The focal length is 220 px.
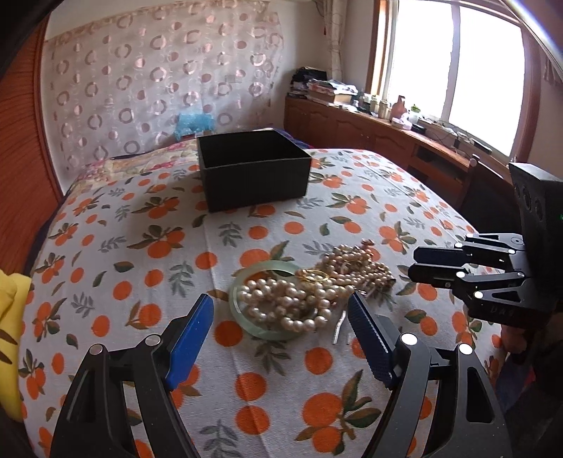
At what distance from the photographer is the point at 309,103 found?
171.3 cm

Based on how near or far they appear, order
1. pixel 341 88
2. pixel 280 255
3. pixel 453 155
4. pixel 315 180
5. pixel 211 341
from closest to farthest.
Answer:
pixel 211 341, pixel 280 255, pixel 315 180, pixel 453 155, pixel 341 88

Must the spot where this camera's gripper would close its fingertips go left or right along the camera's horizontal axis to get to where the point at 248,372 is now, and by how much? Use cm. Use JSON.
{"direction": "left", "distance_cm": 2.1}

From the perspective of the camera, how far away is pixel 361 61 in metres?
1.420

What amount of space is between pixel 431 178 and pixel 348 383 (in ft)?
4.404

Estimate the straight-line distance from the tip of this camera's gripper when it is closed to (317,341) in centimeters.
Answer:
5.0

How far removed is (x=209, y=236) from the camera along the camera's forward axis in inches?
8.40

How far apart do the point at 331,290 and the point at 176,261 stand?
0.140m

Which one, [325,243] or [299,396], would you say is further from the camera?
[325,243]

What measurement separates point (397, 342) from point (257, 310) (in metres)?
0.104

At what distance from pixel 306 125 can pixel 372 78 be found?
32.23 inches

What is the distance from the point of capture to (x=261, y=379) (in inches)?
4.77

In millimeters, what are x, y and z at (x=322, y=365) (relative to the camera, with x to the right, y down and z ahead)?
(29, 87, 131)

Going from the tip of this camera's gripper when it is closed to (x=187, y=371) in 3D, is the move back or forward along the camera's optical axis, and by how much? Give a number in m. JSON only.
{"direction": "back", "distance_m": 0.059}

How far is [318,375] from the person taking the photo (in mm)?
125

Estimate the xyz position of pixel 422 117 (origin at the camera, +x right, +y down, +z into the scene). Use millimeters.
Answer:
(1105, -955, 1231)

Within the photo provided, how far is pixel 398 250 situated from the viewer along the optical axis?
0.222m

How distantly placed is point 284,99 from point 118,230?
2.314 m

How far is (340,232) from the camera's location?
0.775 ft

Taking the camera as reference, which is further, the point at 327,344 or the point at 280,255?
the point at 280,255

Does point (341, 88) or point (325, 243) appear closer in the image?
point (325, 243)

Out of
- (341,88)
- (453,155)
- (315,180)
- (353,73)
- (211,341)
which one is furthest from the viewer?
(353,73)

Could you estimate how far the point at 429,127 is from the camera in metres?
1.172

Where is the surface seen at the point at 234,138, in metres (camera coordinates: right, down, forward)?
(-0.071, -0.155, 0.303)

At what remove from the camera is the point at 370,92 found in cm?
151.7

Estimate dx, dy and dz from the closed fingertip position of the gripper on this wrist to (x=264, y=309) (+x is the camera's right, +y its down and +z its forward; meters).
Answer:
(-0.012, 0.016, 0.023)

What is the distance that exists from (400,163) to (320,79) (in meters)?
1.281
